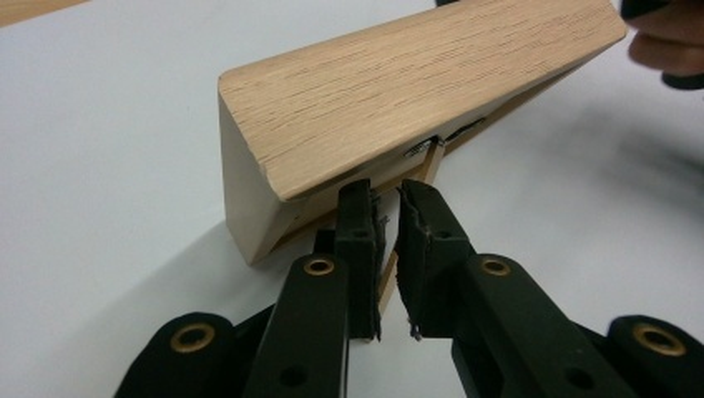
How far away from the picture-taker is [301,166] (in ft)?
0.281

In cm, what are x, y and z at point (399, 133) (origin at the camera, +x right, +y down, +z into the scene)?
(1.2, -1.7, 9.5)

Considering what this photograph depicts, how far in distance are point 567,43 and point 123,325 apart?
20.4 cm

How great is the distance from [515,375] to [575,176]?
214mm

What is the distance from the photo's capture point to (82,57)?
0.825 feet

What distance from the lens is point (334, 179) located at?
0.080 m

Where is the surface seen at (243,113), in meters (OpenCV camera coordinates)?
(-0.025, -0.020, 0.083)

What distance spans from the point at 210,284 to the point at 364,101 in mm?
119

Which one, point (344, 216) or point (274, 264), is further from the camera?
point (274, 264)

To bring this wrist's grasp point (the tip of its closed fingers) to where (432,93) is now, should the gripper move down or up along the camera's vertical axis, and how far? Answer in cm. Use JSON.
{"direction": "up", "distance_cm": 3.1}

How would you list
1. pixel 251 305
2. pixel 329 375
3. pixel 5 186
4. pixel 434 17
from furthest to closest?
pixel 5 186, pixel 251 305, pixel 434 17, pixel 329 375

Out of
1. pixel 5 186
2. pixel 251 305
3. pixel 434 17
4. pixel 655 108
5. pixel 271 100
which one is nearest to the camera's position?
pixel 271 100

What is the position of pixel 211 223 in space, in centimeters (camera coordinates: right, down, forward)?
(-7.2, 1.2, 18.5)

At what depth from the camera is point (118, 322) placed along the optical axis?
6.02 inches

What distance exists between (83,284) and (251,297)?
0.075 metres

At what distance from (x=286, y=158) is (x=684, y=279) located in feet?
0.737

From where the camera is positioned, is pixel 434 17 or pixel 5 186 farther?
pixel 5 186

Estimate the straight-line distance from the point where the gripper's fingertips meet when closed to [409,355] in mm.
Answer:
80

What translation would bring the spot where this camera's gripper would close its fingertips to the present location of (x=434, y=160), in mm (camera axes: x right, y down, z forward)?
(22, -17, 28)

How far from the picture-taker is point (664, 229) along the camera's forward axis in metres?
0.208

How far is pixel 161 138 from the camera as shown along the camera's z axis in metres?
0.214

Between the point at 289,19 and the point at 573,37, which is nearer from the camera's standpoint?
the point at 573,37

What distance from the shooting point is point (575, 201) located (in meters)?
0.214

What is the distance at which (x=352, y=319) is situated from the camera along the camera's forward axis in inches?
3.11

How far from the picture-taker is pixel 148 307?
158mm

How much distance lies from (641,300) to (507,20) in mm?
159

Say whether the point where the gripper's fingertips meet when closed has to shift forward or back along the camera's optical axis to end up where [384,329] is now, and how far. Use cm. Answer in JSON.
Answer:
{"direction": "forward", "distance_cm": 4.9}
